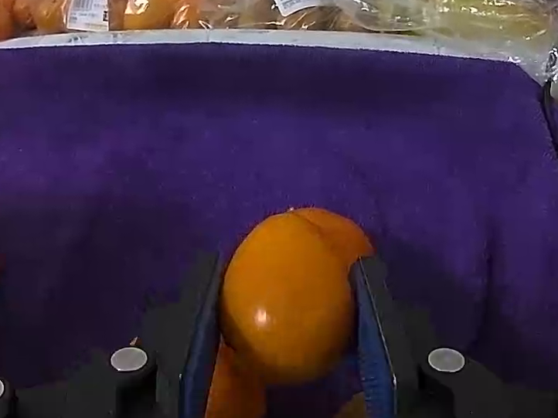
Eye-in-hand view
- Please compute the straight-line distance between the orange at pixel (286, 301) and the bagged fruit at pixel (124, 1). Use cm. No need to be exact.
= 27
- How wide is the orange at pixel (286, 301), for grasping purposes? Use cm. No need to be exact.
= 3
- Determine whether the bagged fruit at pixel (124, 1) or the orange at pixel (286, 301) is closer to the camera.
= orange
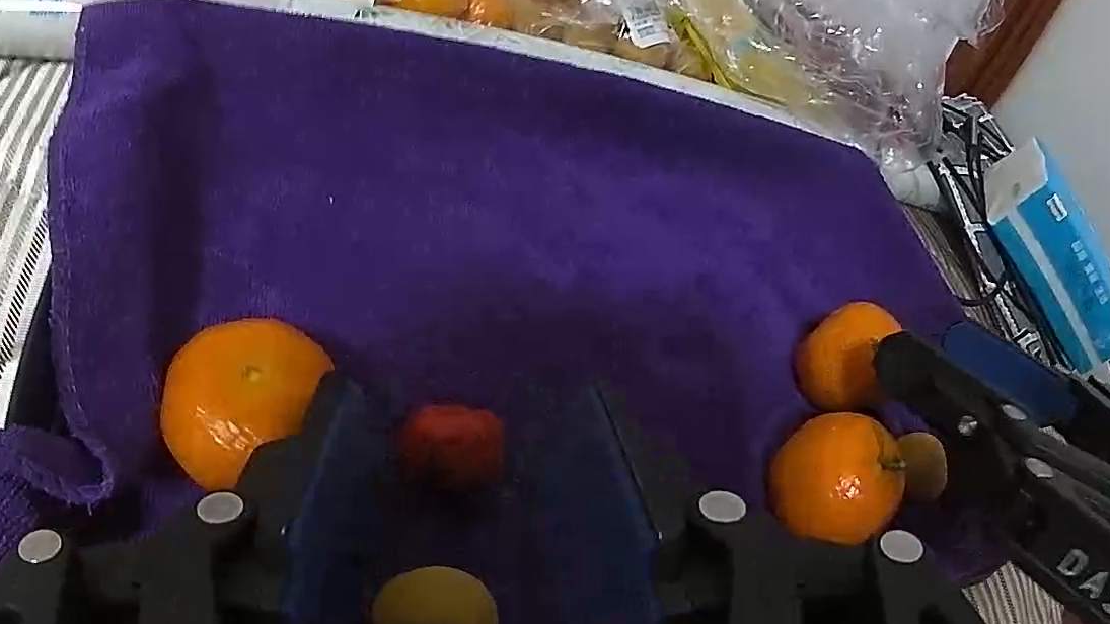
- Please compute the straight-line distance between the red fruit at pixel (453, 442) and the purple towel at pixel (482, 217). Use cm. No need to be exact.
= 9
- Determine whether the purple towel at pixel (482, 217) or the large orange at pixel (238, 399) is closer to the camera.
= large orange
